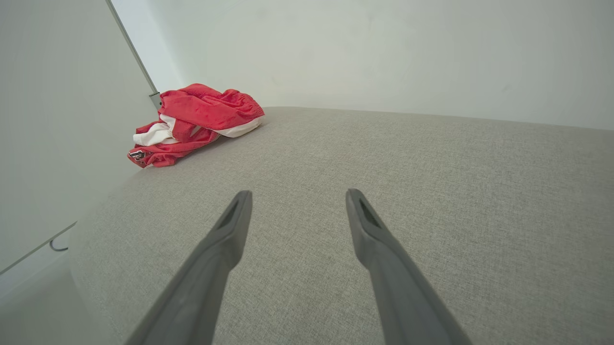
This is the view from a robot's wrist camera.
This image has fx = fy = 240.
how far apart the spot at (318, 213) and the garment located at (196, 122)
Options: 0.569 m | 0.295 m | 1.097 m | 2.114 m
0.295 m
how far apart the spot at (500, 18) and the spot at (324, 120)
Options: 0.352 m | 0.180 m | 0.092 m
0.352 m
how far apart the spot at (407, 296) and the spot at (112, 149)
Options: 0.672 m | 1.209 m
1.209 m
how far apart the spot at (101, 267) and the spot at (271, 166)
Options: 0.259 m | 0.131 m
0.259 m
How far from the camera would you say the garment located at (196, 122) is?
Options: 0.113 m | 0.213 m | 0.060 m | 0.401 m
0.401 m
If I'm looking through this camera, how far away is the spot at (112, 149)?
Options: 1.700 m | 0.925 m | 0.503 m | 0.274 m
0.925 m
